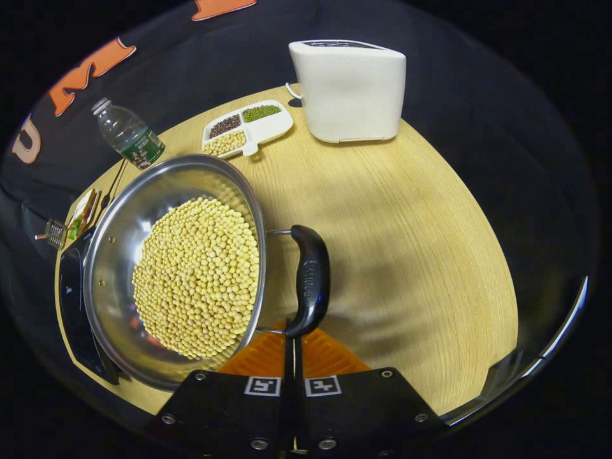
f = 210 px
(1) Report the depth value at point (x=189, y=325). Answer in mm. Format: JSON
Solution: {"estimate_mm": 160}
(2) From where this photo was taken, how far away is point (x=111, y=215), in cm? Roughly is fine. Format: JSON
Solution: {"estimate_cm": 18}
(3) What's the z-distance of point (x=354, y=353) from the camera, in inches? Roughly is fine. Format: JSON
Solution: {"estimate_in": 5}
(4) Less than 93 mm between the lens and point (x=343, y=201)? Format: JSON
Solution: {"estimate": false}
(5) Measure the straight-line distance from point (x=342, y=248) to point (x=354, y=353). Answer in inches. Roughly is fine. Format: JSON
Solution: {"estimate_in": 4}
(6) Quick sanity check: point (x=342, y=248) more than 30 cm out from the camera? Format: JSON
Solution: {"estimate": false}
